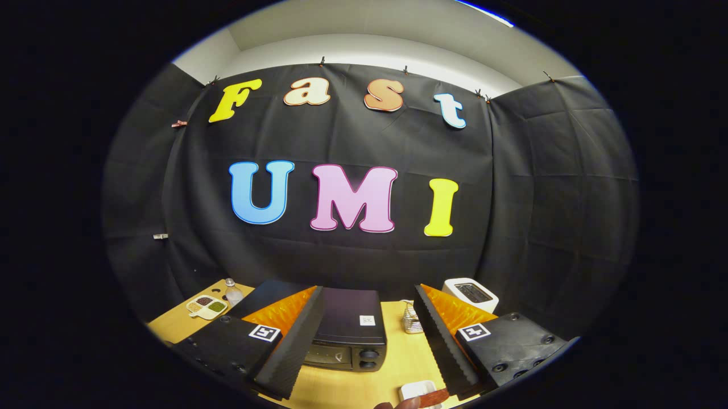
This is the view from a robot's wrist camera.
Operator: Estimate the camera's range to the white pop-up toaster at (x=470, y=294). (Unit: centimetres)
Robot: Maybe 43.6 cm.
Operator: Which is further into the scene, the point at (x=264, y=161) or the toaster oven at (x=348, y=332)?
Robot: The point at (x=264, y=161) is further away.
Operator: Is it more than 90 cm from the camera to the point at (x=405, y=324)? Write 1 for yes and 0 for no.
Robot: 0
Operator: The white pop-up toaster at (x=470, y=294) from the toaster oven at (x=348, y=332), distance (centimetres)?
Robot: The distance is about 37.4 cm.
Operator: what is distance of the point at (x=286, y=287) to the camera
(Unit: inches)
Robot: The point at (x=286, y=287) sits about 17.0 in away.
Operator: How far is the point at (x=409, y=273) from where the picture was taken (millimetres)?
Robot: Estimated at 796 mm.
